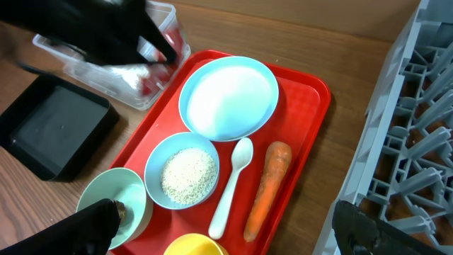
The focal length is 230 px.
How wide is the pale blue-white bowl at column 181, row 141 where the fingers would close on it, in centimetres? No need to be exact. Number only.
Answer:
11
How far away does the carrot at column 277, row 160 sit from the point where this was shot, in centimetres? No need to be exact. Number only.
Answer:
33
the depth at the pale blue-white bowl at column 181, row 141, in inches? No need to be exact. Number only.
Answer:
15
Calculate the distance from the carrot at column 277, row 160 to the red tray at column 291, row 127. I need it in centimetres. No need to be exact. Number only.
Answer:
8
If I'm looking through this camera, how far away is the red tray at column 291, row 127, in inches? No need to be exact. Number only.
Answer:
15
